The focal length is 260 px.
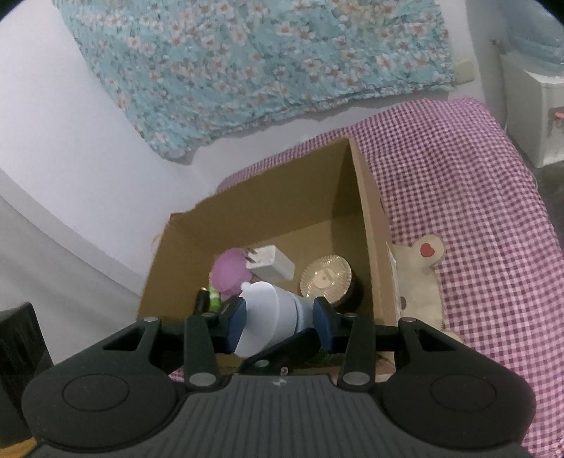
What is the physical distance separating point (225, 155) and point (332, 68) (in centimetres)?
57.8

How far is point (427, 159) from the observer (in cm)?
30.3

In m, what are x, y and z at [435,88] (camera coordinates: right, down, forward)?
(0.511, -0.504, 0.644)

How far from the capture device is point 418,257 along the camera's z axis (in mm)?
249

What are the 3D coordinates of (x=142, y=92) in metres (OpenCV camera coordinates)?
(-0.530, -0.578, 0.795)

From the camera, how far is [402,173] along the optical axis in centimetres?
31.7

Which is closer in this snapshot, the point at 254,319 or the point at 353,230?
the point at 254,319

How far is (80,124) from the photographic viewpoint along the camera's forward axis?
0.682m

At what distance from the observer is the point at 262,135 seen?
0.970m

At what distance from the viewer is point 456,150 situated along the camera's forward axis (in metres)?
0.274

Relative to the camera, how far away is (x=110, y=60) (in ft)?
2.152

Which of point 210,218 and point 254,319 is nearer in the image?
point 254,319

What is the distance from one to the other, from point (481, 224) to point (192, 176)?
113.7 cm

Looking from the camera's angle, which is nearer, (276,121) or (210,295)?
(210,295)

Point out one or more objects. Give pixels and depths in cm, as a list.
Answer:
- plush toy (420, 278): 23.7 cm
- purple checked cloth (458, 197): 24.8 cm
- gold-topped jar (326, 275): 25.4 cm

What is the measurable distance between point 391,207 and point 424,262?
87 mm

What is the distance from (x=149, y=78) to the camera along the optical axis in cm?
74.4

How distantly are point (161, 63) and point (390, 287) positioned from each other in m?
0.973
